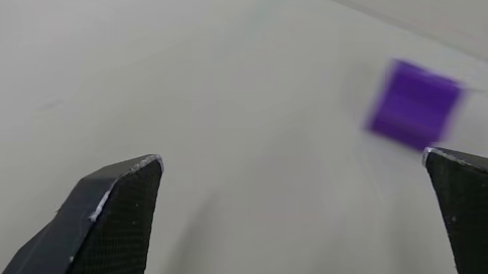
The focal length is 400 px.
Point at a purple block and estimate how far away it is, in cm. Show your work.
Location: (415, 102)
Edges: (400, 143), (431, 71)
Apparent size = √((431 − 400)² + (143 − 71)²) = 78 px
Actual size ≈ 3.3 cm
Depth = focal length × actual size / apparent size = 400 × 3.3 / 78 = 16.9 cm
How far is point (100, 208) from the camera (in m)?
0.067
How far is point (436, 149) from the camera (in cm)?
9.8
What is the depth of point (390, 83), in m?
0.169
